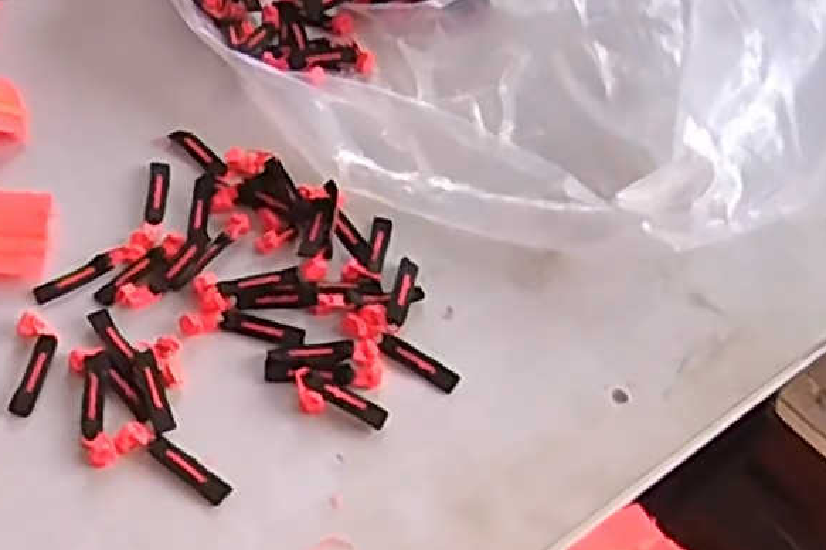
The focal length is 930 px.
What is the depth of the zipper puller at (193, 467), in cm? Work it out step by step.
Opposite edges: (152, 440), (225, 499)
Real size ≈ 4.7 cm
Size in the image = √((225 - 152)² + (499 - 440)²) = 94 px
Depth = focal length · real size / size in the image = 930 · 4.7 / 94 = 46.5 cm
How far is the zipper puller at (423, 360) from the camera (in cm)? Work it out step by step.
Opposite edges: (380, 339), (456, 386)
Real size ≈ 4.8 cm
Size in the image = √((456 - 380)² + (386 - 339)²) = 89 px
Depth = focal length · real size / size in the image = 930 · 4.8 / 89 = 50.2 cm
